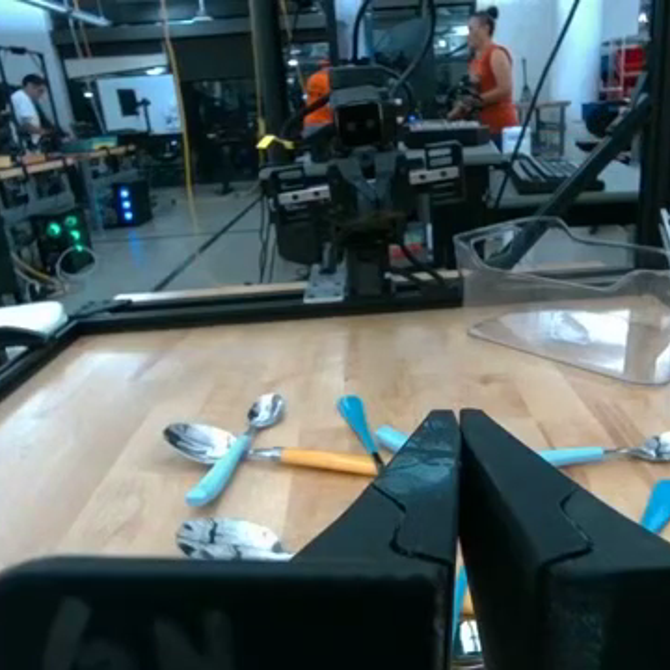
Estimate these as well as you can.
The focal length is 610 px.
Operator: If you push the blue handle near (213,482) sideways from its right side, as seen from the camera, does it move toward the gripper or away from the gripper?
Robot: away from the gripper
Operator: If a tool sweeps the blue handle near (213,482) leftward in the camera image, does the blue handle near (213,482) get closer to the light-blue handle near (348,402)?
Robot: no
